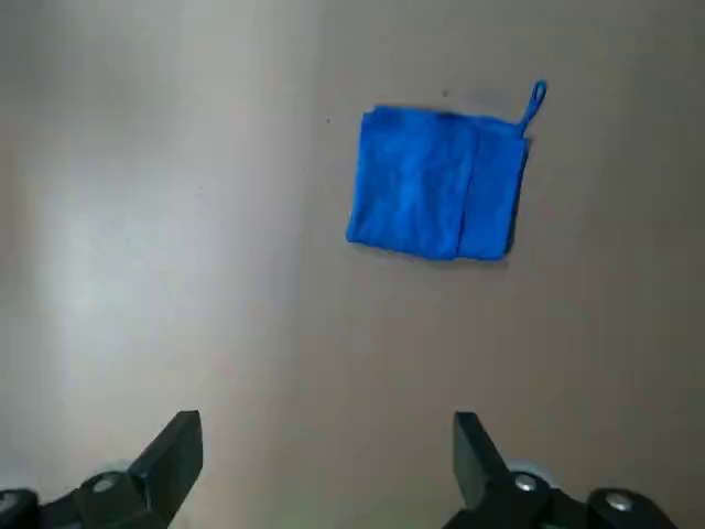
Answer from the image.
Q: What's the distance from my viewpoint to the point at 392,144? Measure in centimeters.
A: approx. 44.2 centimeters
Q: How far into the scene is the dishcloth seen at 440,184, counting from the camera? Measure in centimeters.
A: approx. 45.0 centimeters
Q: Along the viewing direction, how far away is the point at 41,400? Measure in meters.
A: approx. 0.537 meters
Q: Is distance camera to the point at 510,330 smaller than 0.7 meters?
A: yes
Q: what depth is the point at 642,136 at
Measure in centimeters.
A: approx. 43.9 centimeters
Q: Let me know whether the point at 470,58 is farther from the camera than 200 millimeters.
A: yes
